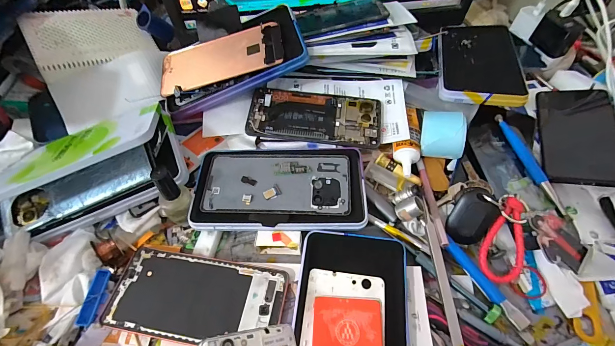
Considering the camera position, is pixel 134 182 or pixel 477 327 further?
pixel 134 182

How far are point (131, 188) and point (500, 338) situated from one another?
0.383 m

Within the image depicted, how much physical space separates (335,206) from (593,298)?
25.3 cm

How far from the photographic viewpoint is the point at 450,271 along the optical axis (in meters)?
0.303

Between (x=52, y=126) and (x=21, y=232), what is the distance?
13.4 centimetres

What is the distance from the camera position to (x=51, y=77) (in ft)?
1.204

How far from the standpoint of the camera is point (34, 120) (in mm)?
360

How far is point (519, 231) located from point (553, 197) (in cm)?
6.1

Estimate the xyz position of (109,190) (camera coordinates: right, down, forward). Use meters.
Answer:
(-0.208, 0.019, 0.310)

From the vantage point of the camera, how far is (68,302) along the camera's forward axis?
28.7 centimetres

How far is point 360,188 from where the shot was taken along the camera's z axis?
32.3 cm

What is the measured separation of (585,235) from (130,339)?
1.490ft

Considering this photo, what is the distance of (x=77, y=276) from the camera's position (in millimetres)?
292

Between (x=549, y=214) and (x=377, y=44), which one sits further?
(x=377, y=44)

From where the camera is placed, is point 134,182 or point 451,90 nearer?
point 134,182

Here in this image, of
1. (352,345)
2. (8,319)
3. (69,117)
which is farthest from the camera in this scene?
(69,117)

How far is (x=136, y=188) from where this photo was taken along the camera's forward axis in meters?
0.317

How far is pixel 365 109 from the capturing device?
370mm

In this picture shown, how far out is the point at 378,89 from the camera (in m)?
0.394

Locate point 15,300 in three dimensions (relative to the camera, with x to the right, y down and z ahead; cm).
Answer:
(-27.7, 12.1, 28.0)

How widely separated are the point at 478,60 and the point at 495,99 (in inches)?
3.55

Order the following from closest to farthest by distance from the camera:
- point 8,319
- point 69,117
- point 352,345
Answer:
point 352,345, point 8,319, point 69,117

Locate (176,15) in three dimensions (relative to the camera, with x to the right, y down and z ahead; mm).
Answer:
(-179, -214, 402)
